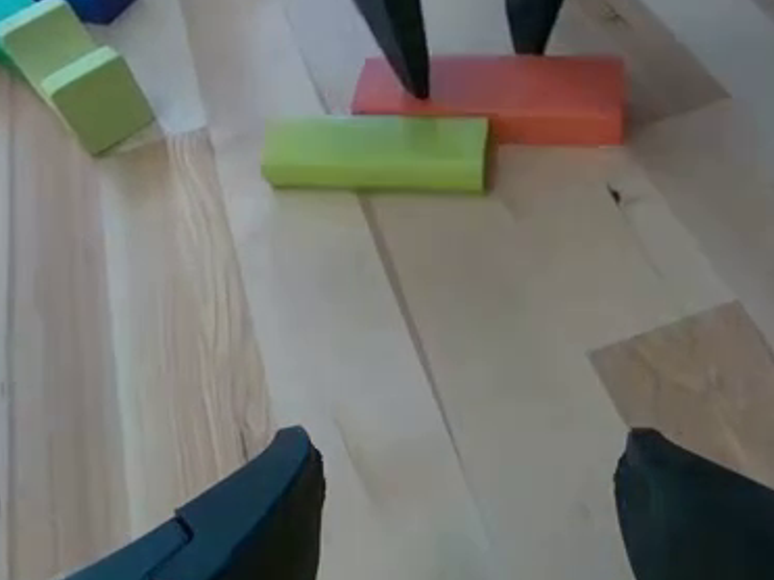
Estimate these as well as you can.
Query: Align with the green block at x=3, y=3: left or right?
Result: left
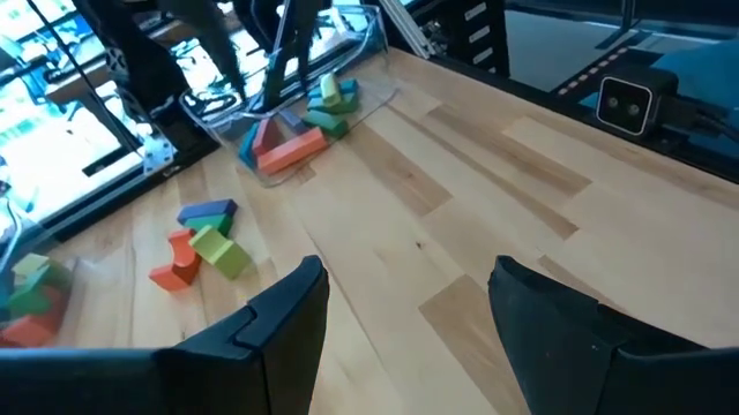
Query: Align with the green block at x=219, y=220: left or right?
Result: left
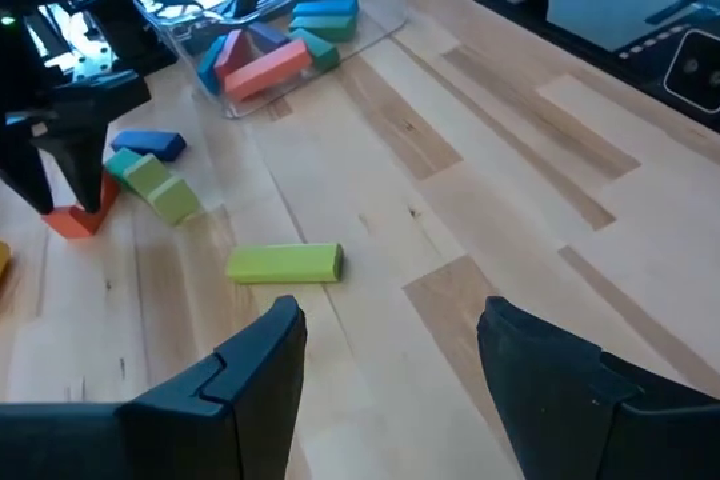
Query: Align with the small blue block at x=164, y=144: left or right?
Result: left
